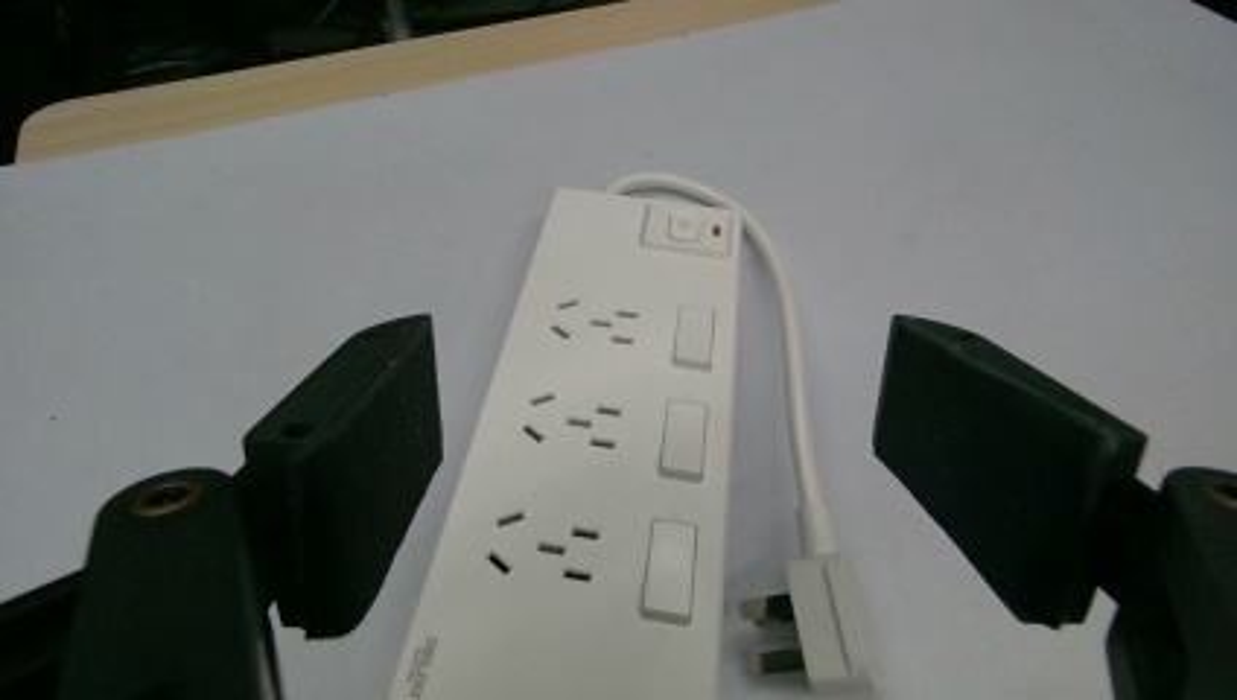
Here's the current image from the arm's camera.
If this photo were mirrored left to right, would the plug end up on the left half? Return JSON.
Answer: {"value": "yes"}
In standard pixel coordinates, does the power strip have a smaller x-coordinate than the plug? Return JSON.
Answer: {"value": "yes"}
